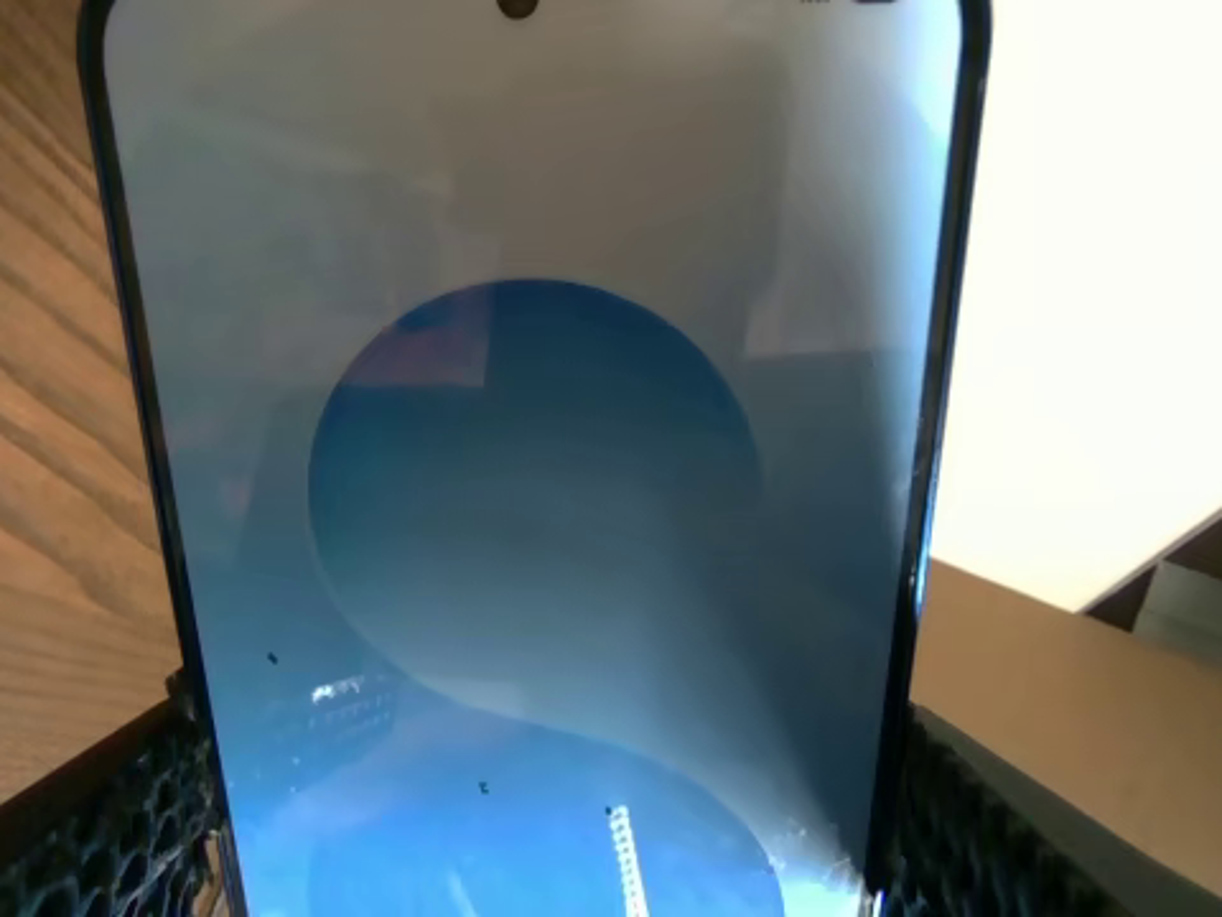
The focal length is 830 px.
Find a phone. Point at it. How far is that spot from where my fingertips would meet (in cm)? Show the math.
Where the fingertips would meet: at (542, 752), depth ≈ 9.5 cm
Phone: at (535, 243), depth ≈ 7.0 cm
Ahead = object depth - fingertip depth = 7.0 - 9.5 = -2.5 cm
Right of the fingertips ≈ 0.0 cm
Down from the fingertips ≈ -5.2 cm
Distance = √(ahead² + right² + down²) = √((-2.5)² + 0.0² + (-5.2)²) = 5.8 cm
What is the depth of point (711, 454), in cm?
7.5
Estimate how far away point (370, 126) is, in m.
0.068
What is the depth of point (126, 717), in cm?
26.1
